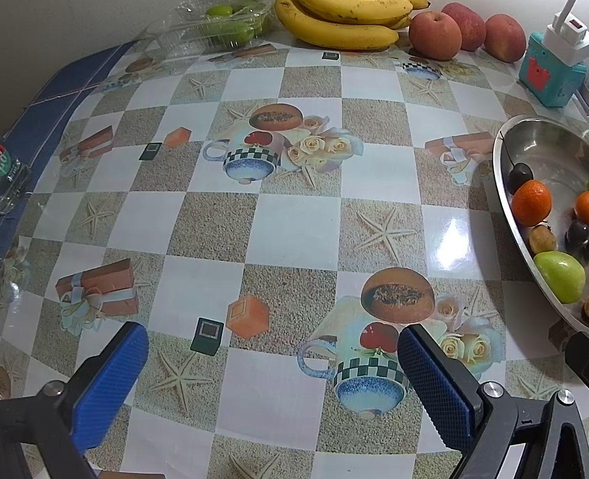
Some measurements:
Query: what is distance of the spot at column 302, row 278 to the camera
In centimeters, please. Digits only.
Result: 21.4
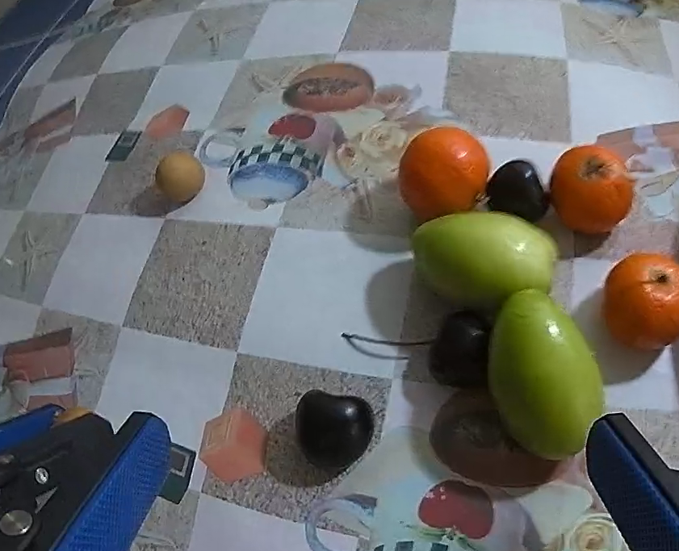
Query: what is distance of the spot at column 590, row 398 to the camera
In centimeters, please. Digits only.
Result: 13.7
